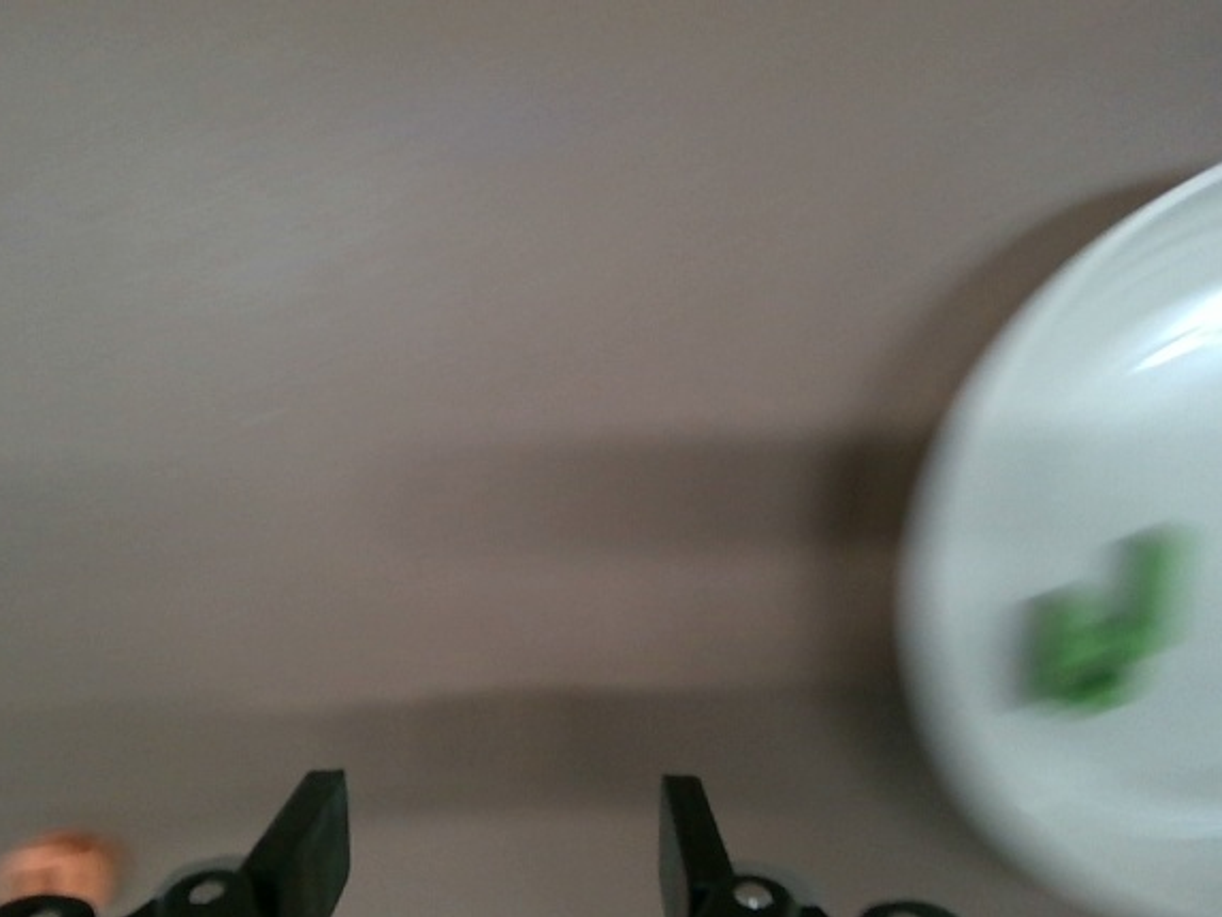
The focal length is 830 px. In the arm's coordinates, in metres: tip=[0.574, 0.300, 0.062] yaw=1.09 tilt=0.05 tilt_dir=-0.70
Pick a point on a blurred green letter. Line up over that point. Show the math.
Blurred green letter: at (1107, 619)
Where the gripper would land: (523, 689)
Error right in the image: about 0.156 m
Error up in the image: about 0.021 m
Image right, in the arm's axes = (cos(yaw), sin(yaw)) = (cos(1.09), sin(1.09)) = (0.462, 0.887)
Image up, in the arm's axes = (-sin(yaw), cos(yaw)) = (-0.887, 0.462)
Move = error right * image right + error up * image up = 0.156 * (0.462, 0.887) + 0.021 * (-0.887, 0.462) = (0.053, 0.148) m
New position = tip + move = (0.574, 0.300) + (0.053, 0.148) = (0.627, 0.448) m
Distance to move = sqrt(0.053^2 + 0.148^2) = 0.157 m
Lined up to begin with (within 0.02 m)? 0.157 >= 0.02, so no
